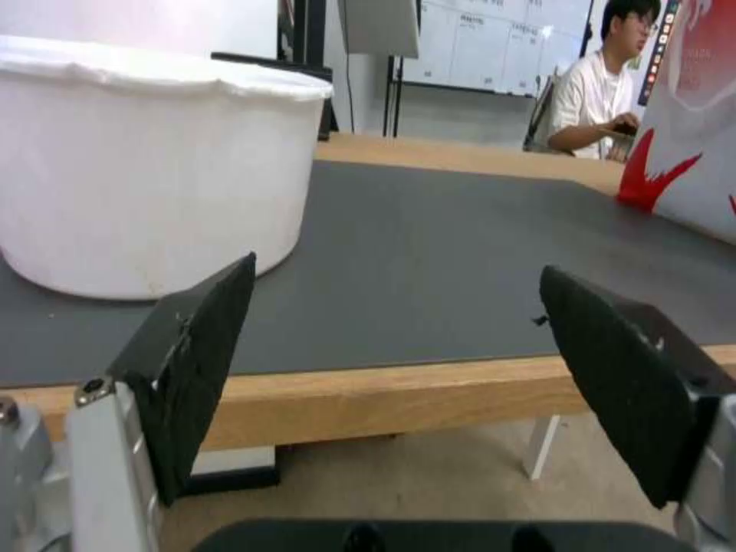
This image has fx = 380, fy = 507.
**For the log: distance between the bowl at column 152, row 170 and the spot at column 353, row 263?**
0.160 meters.

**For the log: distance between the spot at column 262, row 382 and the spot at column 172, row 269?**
0.079 meters.

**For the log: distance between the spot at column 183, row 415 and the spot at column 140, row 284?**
0.167 meters.

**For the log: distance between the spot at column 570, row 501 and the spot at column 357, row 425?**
1.270 meters.

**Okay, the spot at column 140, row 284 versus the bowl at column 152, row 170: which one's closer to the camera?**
The bowl at column 152, row 170.

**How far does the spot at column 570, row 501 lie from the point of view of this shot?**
1.195 meters.

